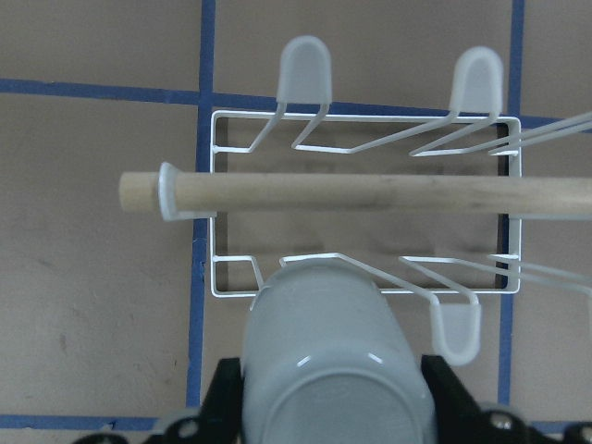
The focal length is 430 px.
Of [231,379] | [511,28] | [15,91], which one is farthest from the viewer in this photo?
[511,28]

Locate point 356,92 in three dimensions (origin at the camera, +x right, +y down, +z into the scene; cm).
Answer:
(4.1, -9.4, 31.8)

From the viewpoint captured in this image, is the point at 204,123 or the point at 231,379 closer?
the point at 231,379

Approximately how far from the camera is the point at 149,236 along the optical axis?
307 millimetres

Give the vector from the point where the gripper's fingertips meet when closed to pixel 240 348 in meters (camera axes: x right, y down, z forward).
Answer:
(-0.056, 0.035, 0.155)

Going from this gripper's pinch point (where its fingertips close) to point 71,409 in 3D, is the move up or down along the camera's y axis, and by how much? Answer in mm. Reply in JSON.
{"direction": "down", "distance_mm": 76}

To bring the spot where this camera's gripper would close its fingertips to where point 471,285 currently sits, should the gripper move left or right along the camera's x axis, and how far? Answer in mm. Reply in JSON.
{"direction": "right", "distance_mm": 119}

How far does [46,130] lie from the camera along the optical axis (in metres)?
0.300

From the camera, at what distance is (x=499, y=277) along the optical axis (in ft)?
1.076

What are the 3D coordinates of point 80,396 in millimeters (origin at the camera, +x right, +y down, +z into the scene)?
(-158, 127, 306)

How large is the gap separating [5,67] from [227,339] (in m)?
0.249

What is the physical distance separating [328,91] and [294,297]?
76 millimetres

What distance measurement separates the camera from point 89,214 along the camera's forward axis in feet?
0.996

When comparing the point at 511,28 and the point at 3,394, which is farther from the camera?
the point at 511,28

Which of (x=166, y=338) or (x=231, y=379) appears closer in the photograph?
(x=231, y=379)

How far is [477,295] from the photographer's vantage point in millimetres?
326

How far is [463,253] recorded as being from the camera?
1.070ft

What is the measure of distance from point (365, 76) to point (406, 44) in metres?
0.039

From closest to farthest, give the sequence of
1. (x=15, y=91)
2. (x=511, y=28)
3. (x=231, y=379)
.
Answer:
(x=231, y=379)
(x=15, y=91)
(x=511, y=28)

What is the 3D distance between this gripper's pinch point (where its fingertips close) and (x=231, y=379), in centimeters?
4.2

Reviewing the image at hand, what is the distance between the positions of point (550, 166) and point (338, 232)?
17.4 cm

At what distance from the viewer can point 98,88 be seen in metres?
0.303

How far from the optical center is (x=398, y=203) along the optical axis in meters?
0.145

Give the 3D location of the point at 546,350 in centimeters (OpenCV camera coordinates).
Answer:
(19.1, 10.2, 33.2)

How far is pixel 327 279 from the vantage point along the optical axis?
0.547 ft

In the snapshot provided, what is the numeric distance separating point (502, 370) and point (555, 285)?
7.8cm

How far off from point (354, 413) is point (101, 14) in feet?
1.026
